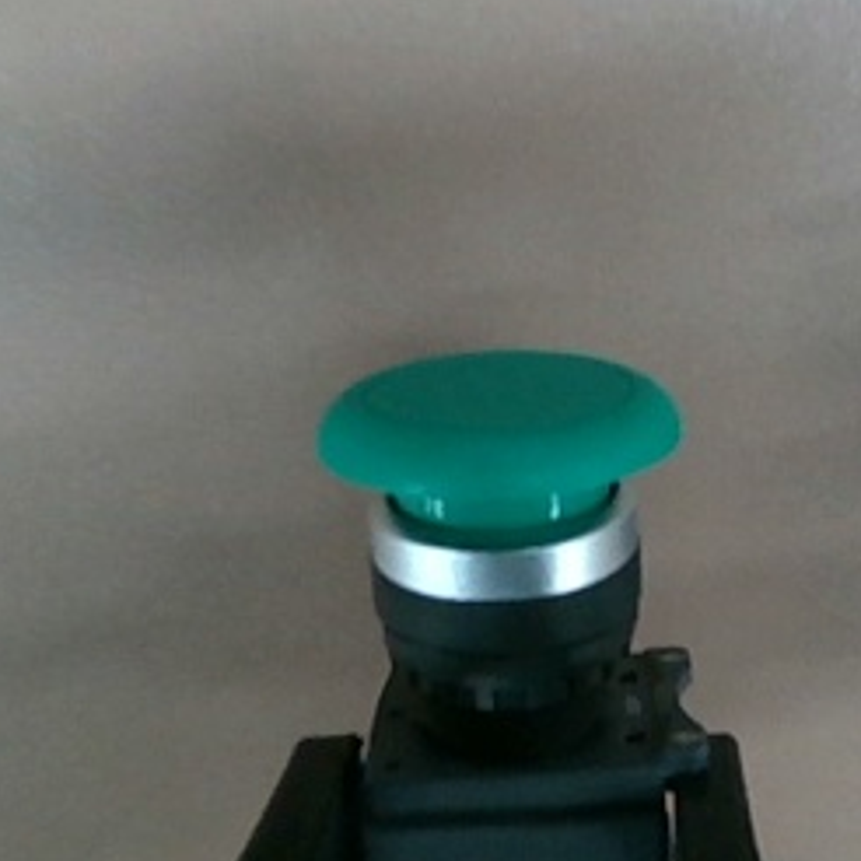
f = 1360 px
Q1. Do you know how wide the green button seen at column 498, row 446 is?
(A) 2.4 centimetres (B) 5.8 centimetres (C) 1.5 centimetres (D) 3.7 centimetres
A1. D

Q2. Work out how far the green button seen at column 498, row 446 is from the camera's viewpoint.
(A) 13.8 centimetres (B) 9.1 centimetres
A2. A

